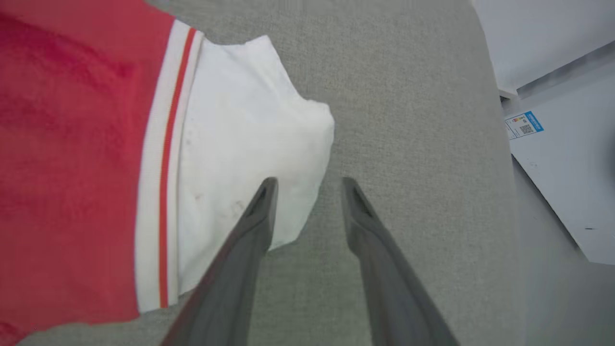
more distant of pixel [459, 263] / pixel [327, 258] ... Pixel [459, 263].
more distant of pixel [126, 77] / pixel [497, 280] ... Pixel [497, 280].
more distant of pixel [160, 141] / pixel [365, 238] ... Pixel [160, 141].
